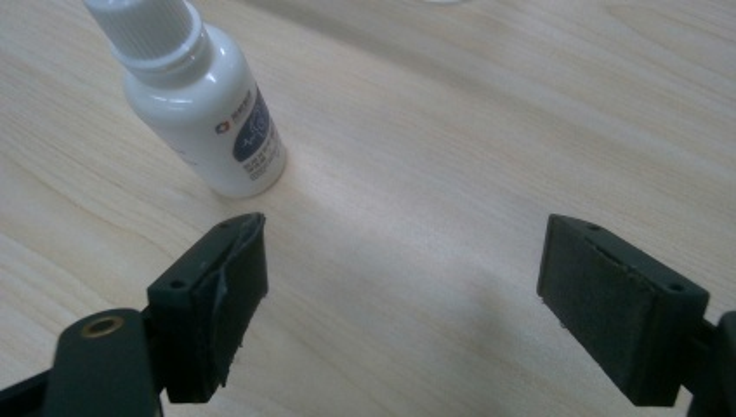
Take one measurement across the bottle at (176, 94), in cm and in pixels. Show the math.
Physical size ≈ 3.0 cm
Opposite edges: (135, 113), (247, 62)
Size in pixels = √((247 - 135)² + (113 - 62)²) = 123 px
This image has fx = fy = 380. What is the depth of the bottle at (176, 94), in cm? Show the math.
Depth = focal length · physical size / size in pixels = 380 · 3.0 / 123 = 9.3 cm
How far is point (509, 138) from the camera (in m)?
0.14
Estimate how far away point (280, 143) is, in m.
0.13
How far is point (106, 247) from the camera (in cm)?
13.0
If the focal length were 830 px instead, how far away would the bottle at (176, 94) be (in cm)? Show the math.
Depth = focal length · physical size / size in pixels = 830 · 3.0 / 123 = 20.2 cm
